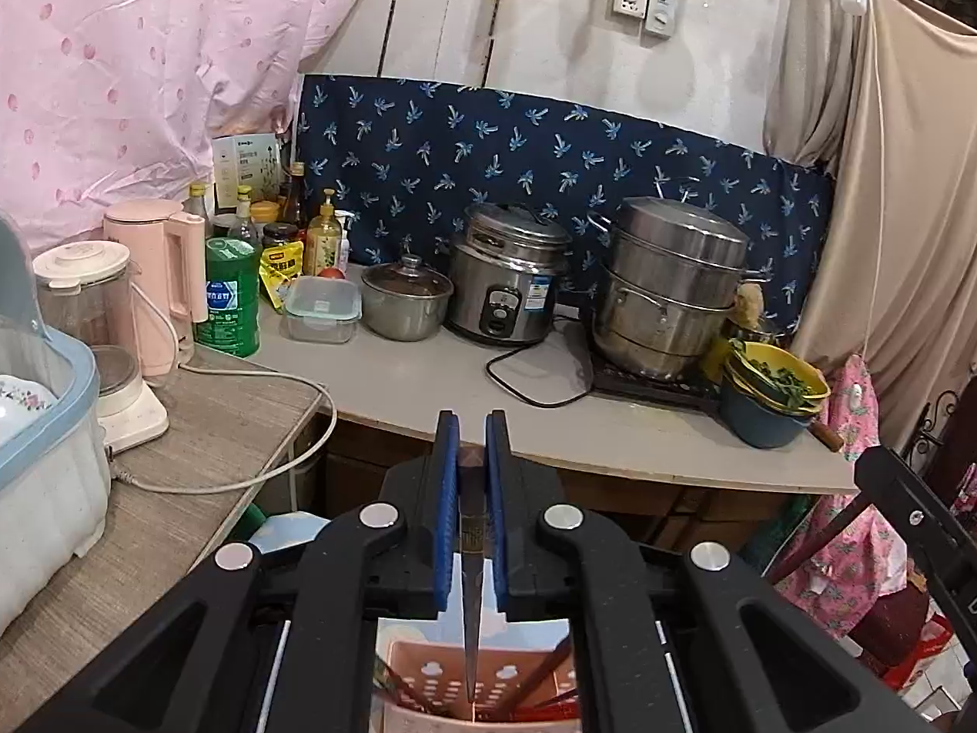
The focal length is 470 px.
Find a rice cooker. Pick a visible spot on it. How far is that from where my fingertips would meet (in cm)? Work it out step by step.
Where the fingertips would meet: pixel (471, 423), depth ≈ 13.1 cm
Rice cooker: pixel (510, 257), depth ≈ 92.4 cm
Ahead = object depth − fingertip depth = 92.4 − 13.1 = 79.3 cm
Right of the fingertips ≈ 7.6 cm
Down from the fingertips ≈ -11.8 cm
Distance = √(ahead² + right² + down²) = √(79.3² + 7.6² + (-11.8)²) = 80.5 cm
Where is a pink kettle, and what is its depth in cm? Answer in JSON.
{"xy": [164, 240], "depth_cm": 55.3}
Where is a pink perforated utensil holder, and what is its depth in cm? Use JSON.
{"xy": [433, 671], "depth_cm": 28.3}
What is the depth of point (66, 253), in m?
0.407
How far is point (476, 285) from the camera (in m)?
0.947
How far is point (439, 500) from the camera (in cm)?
8.5
